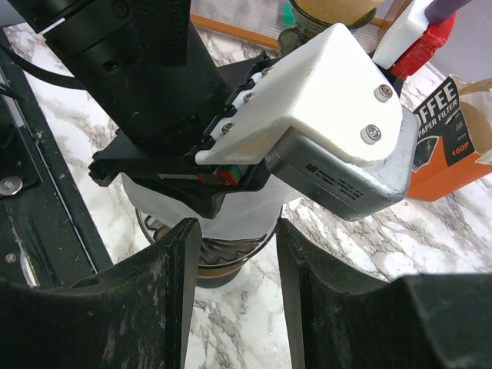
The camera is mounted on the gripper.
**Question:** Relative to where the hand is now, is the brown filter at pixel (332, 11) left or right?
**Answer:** right

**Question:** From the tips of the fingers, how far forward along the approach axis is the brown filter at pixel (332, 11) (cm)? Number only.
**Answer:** 27.2

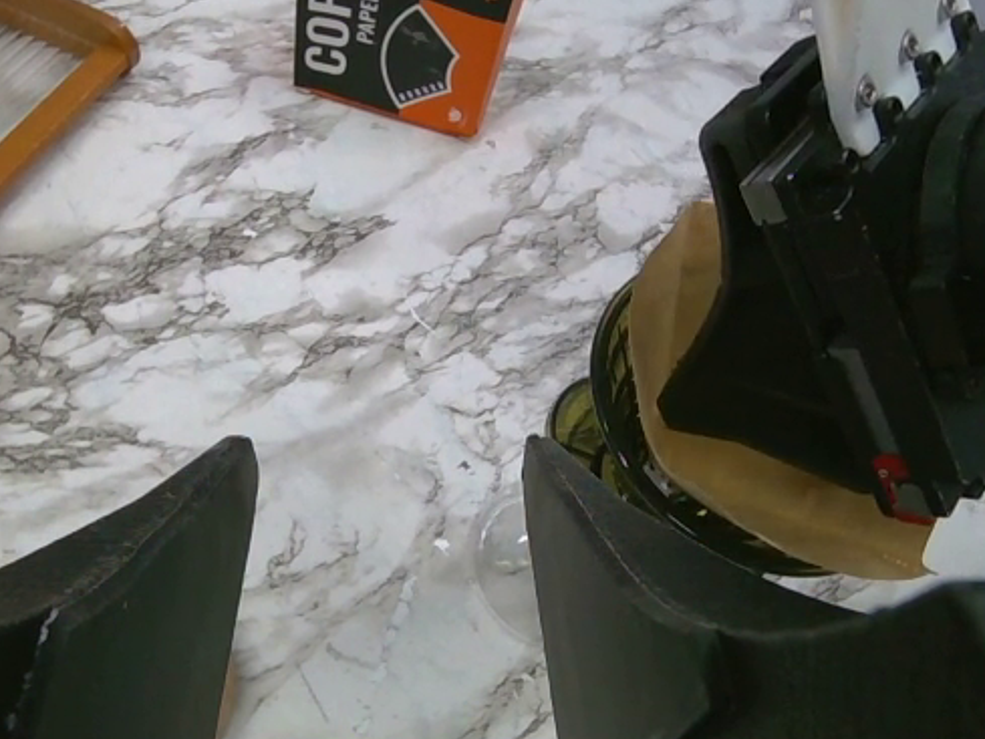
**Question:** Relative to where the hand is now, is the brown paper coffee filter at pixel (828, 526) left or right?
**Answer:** right

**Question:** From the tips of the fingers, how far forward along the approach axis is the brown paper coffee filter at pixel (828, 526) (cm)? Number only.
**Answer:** 0.9

